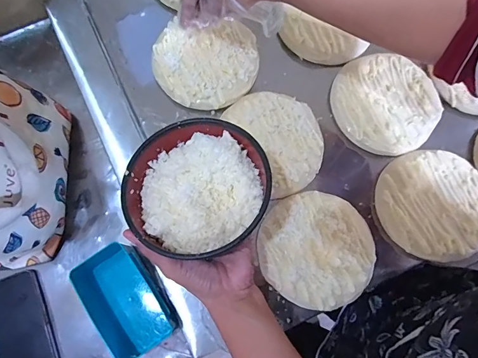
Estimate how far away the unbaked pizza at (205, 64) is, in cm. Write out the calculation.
Edges: (151, 64), (259, 64)
True size ~ 14.9 cm
Size in the image = 259 - 151 = 108 px
Focal length ~ 360 px
Depth = focal length * true size / size in the image = 360 * 14.9 / 108 = 49.7 cm
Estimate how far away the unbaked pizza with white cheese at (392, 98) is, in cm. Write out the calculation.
Edges: (329, 106), (443, 106)
True size ~ 15.8 cm
Size in the image = 443 - 329 = 114 px
Depth = focal length * true size / size in the image = 360 * 15.8 / 114 = 49.9 cm
